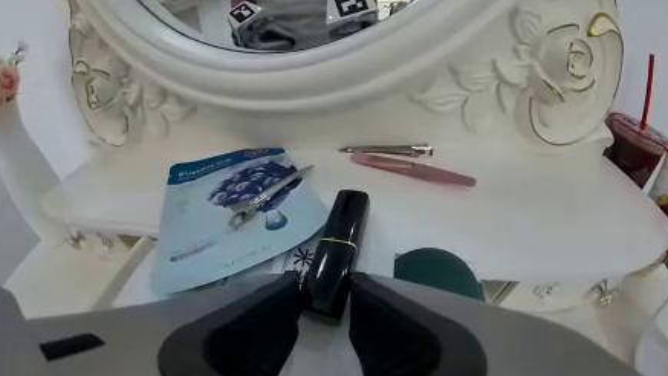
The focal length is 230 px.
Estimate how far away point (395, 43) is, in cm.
15.5
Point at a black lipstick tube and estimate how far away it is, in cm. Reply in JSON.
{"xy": [335, 242], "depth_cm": 12.1}
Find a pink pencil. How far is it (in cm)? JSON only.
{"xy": [411, 168], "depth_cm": 18.3}
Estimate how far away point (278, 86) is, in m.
0.186
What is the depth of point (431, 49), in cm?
15.1
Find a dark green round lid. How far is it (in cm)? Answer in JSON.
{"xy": [439, 269], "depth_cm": 10.4}
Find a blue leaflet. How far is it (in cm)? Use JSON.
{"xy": [237, 204], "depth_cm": 16.1}
